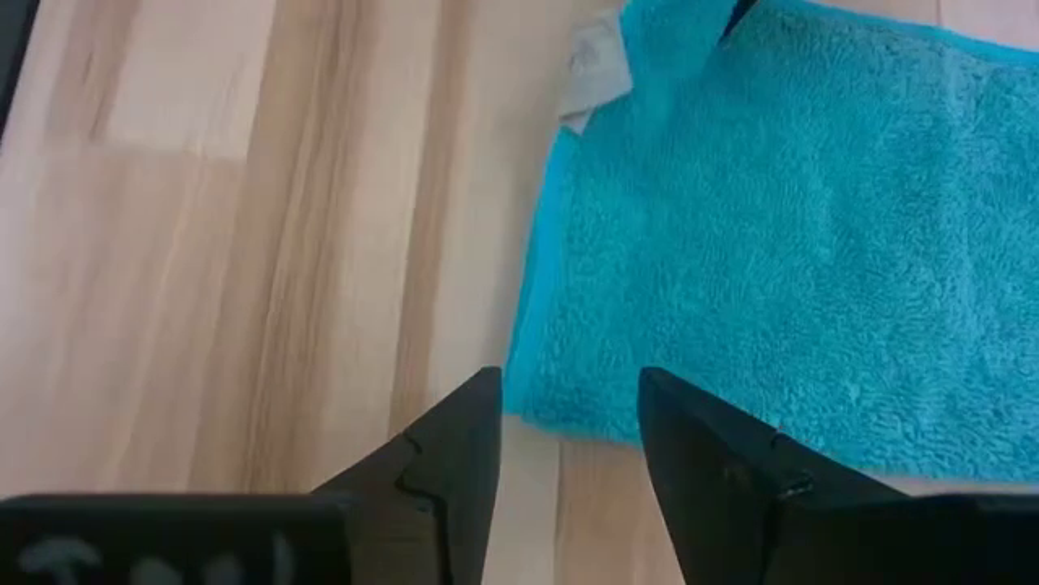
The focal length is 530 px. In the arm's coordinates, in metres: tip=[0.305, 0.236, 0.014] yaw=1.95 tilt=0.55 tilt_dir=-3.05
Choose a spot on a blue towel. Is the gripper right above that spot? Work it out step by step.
Blue towel: at (784, 241)
Spot straight below the gripper: (546, 385)
Gap right in the image ≈ 0.071 m
Gap up in the image ≈ 0.040 m
Image right, in the arm's axes = (cos(yaw), sin(yaw)) = (cos(1.95), sin(1.95)) = (-0.370, 0.929)
Image up, in the arm's axes = (-sin(yaw), cos(yaw)) = (-0.929, -0.370)
Move = gap right · image right + gap up · image up = 0.071 · (-0.370, 0.929) + 0.040 · (-0.929, -0.370) = (-0.063, 0.051) m
New position = tip + move = (0.305, 0.236) + (-0.063, 0.051) = (0.242, 0.287) m
Length of the move = √((-0.063)² + 0.051²) = 0.081 m
Lined up (within 0.02 m)? 0.081 ≥ 0.02, so no
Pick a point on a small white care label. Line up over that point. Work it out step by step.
Small white care label: at (601, 73)
Spot straight below the gripper: (546, 385)
Gap right in the image ≈ 0.017 m
Gap up in the image ≈ 0.087 m
Image right, in the arm's axes = (cos(yaw), sin(yaw)) = (cos(1.95), sin(1.95)) = (-0.370, 0.929)
Image up, in the arm's axes = (-sin(yaw), cos(yaw)) = (-0.929, -0.370)
Move = gap right · image right + gap up · image up = 0.017 · (-0.370, 0.929) + 0.087 · (-0.929, -0.370) = (-0.087, -0.016) m
New position = tip + move = (0.305, 0.236) + (-0.087, -0.016) = (0.218, 0.220) m
Length of the move = √((-0.087)² + (-0.016)²) = 0.088 m
Already lined up (within 0.02 m)? 0.088 ≥ 0.02, so no
